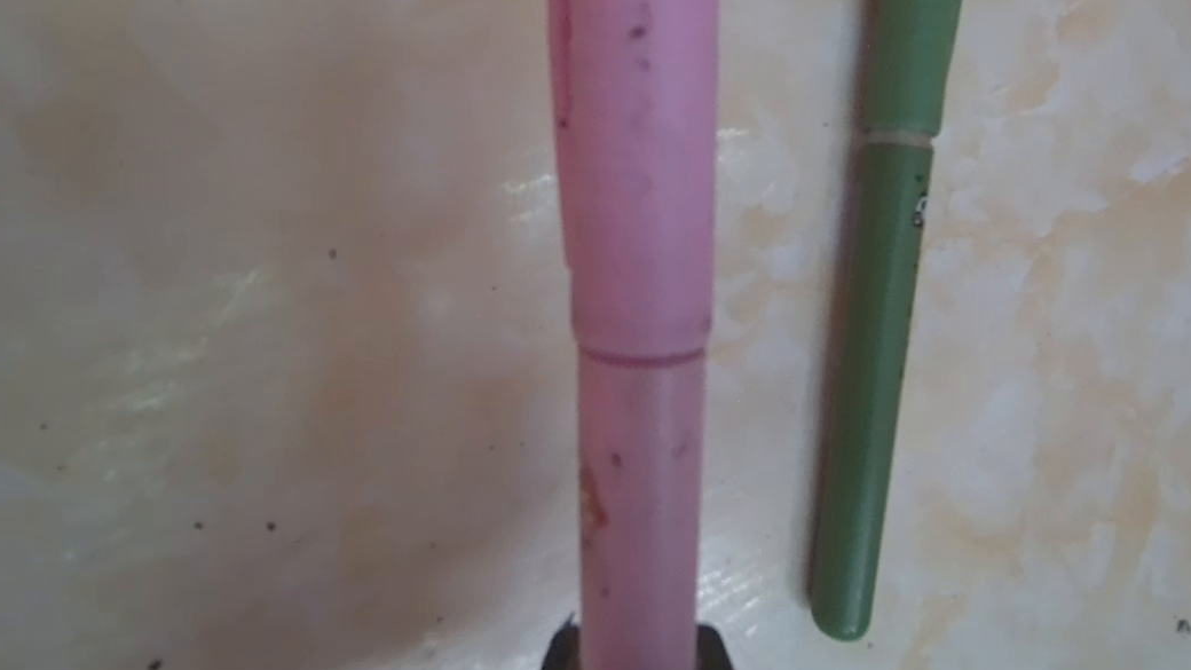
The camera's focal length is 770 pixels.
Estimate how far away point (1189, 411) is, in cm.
16.9
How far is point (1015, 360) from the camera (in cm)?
15.3
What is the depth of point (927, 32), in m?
0.131
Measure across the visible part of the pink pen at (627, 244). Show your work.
Physical size ≈ 1.3 cm
Opposite edges: (564, 243), (712, 246)
Size in pixels = √((712 - 564)² + (246 - 243)²) = 148 px
